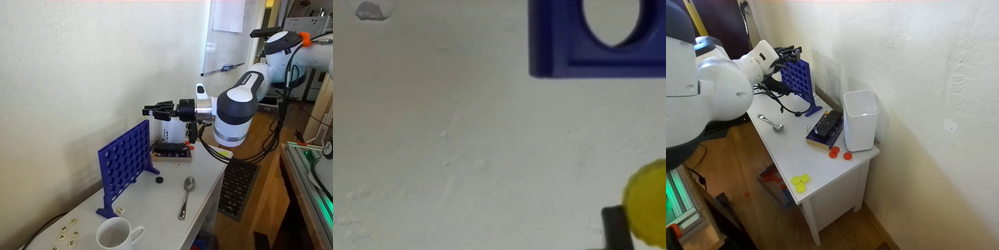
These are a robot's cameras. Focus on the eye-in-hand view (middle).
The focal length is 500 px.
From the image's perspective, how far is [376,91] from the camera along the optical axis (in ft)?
0.917

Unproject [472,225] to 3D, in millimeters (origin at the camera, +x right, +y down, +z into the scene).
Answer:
(-16, 62, 311)

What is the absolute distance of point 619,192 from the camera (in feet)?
1.147

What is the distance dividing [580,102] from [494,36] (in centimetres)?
7.0

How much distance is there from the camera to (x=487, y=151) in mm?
307

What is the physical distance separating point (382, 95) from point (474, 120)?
0.052 m

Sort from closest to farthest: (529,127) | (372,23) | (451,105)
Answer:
(372,23)
(451,105)
(529,127)

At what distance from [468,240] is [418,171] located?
54mm

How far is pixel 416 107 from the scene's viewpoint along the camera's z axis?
0.288 metres

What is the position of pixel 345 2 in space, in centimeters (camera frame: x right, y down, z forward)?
(-7.3, -5.9, 26.9)

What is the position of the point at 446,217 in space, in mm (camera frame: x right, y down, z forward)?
(-31, 55, 303)

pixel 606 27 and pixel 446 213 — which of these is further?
pixel 606 27

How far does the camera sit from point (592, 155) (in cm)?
33.6

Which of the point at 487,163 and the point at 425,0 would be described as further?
the point at 487,163

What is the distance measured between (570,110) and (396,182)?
0.115m

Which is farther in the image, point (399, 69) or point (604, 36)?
point (604, 36)

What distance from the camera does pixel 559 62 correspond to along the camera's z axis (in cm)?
14.9

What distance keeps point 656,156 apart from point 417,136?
0.174 m

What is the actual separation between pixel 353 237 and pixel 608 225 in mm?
180

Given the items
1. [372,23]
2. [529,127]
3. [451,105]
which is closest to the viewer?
[372,23]

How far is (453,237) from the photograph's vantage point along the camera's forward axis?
307mm

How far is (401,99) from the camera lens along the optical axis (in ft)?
0.935

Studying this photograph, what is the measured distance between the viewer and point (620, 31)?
1.083 feet
